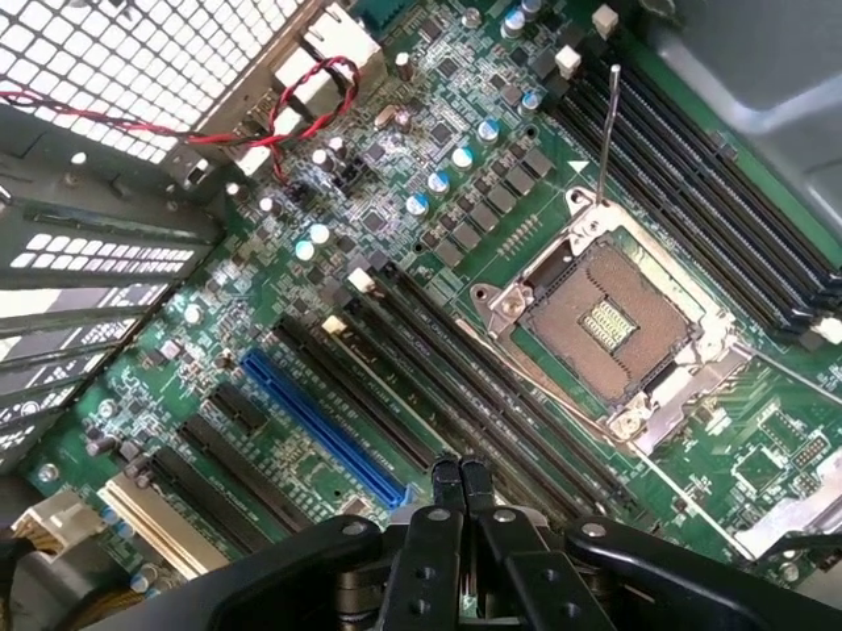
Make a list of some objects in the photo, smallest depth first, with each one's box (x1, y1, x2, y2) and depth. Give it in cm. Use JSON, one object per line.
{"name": "white cable connector", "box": [12, 490, 105, 559], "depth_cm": 21.4}
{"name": "green computer motherboard", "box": [24, 0, 842, 585], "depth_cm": 21.6}

